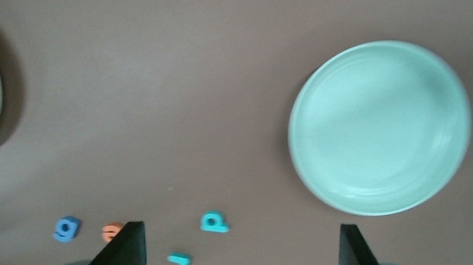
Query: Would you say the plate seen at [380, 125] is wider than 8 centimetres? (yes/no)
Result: yes
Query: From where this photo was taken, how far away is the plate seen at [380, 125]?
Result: about 15.4 inches
